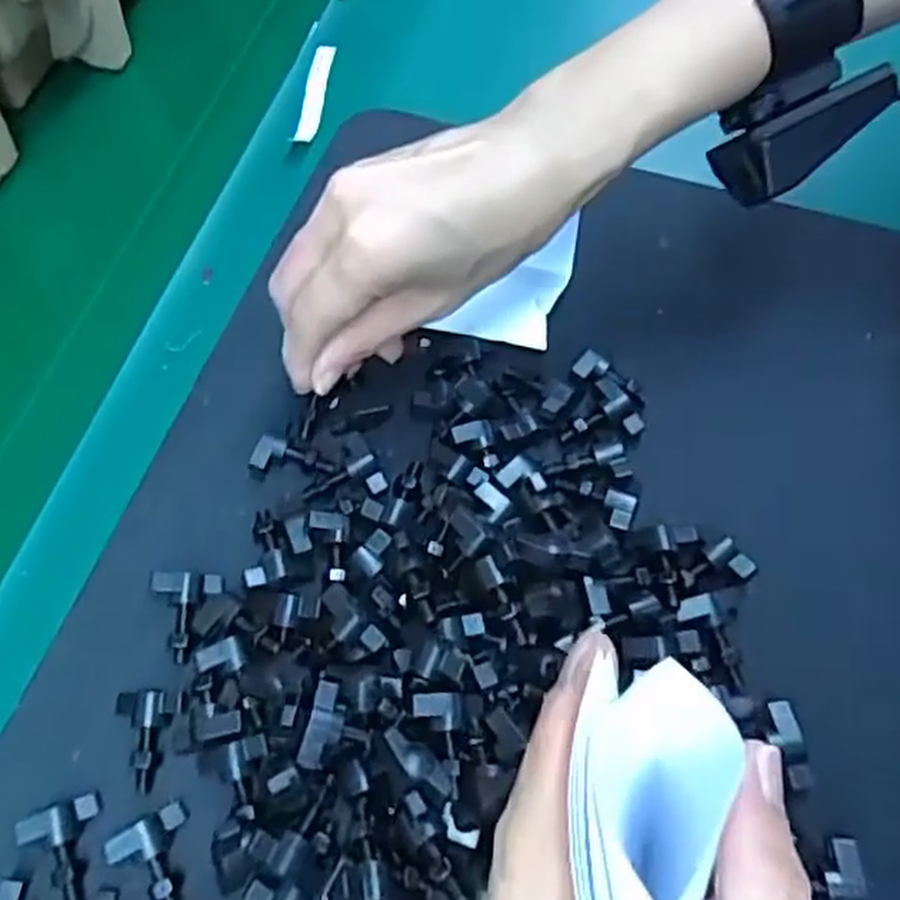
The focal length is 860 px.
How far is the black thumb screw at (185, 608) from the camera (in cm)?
31.1
